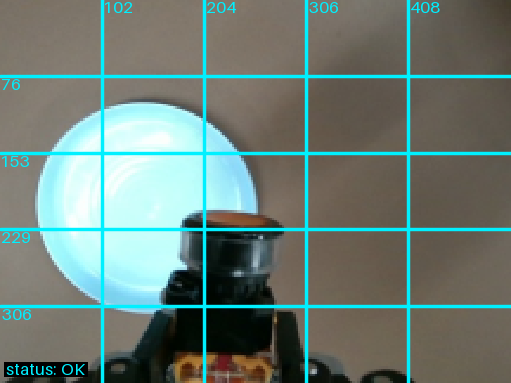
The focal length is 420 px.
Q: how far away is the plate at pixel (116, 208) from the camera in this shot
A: Around 36 centimeters.
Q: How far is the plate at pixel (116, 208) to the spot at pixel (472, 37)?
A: Straight line: 34 centimeters.
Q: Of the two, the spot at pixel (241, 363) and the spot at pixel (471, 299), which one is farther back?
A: I think the spot at pixel (471, 299).
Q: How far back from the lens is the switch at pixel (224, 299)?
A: Maybe 14 centimeters.
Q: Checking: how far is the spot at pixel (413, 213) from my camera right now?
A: It's about 39 centimeters away.
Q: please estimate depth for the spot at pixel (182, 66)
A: Around 35 centimeters.
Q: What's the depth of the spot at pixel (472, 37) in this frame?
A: Depth: 37 centimeters.
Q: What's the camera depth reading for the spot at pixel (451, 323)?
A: 42 centimeters.
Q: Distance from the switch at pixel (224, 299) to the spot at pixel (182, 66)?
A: Around 26 centimeters.
